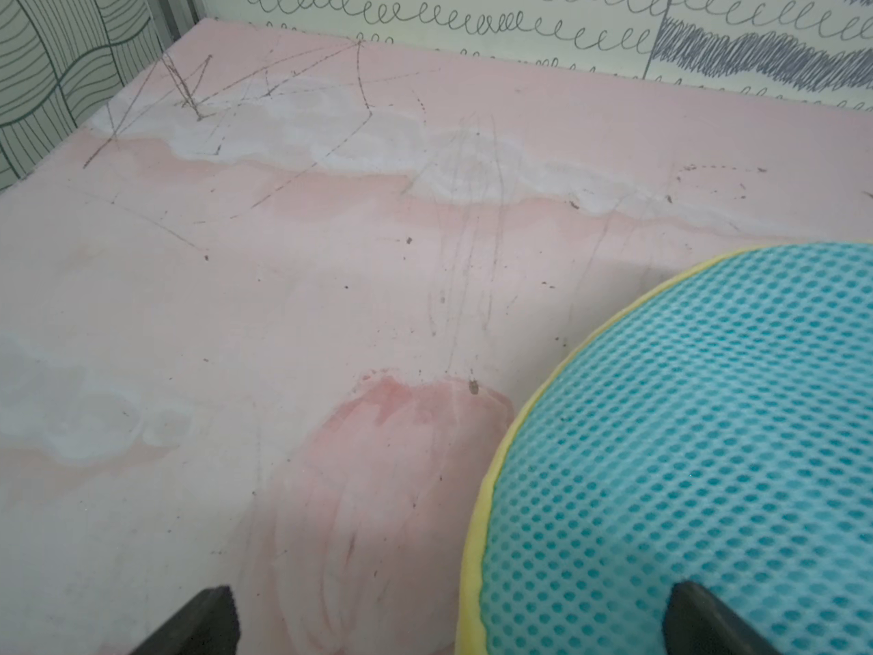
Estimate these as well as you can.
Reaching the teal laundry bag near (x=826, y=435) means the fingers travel 4 in to the right, 1 in up and 1 in forward.
